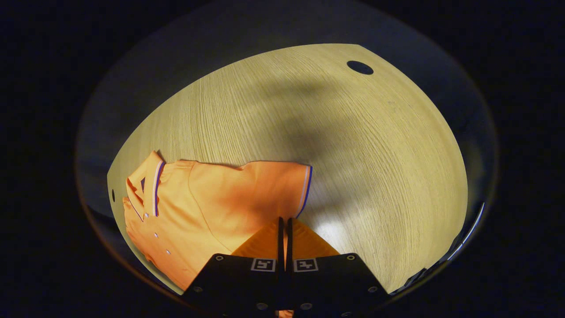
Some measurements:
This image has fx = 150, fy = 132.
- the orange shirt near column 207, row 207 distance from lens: 154 millimeters
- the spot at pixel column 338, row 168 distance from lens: 151 millimeters
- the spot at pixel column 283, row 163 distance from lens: 158 millimeters
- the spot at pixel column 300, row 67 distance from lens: 197 millimeters
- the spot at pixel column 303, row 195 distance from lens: 147 millimeters
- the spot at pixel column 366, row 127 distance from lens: 157 millimeters
